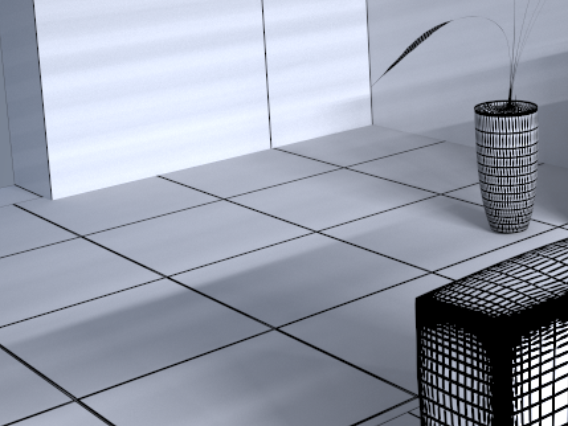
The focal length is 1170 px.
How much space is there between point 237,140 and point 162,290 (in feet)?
5.37

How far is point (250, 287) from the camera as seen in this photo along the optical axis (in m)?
3.72

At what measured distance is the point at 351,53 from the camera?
5568 mm

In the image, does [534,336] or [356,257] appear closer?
[534,336]

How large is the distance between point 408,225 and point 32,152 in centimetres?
165

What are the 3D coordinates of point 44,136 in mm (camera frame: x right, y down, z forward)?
(-948, -310, 4768)

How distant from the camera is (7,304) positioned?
3748 mm

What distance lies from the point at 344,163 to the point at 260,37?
707mm

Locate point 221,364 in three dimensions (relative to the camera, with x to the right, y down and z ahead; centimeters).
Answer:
(-16, 39, 320)

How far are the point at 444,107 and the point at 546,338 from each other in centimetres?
340

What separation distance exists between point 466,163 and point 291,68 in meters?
0.98

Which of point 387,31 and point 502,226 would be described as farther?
point 387,31

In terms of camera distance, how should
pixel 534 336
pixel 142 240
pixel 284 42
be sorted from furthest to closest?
pixel 284 42 > pixel 142 240 > pixel 534 336

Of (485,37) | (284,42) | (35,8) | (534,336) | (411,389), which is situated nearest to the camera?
(534,336)

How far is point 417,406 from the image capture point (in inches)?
113

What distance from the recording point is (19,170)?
5.05m

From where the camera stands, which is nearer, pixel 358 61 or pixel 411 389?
pixel 411 389

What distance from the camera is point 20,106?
16.1ft

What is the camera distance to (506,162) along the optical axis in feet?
12.7

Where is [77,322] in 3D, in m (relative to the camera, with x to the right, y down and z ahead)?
(-0.60, 0.31, 3.57)

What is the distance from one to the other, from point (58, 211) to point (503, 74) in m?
1.91

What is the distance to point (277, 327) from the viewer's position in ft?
11.2

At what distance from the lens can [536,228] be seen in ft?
13.3
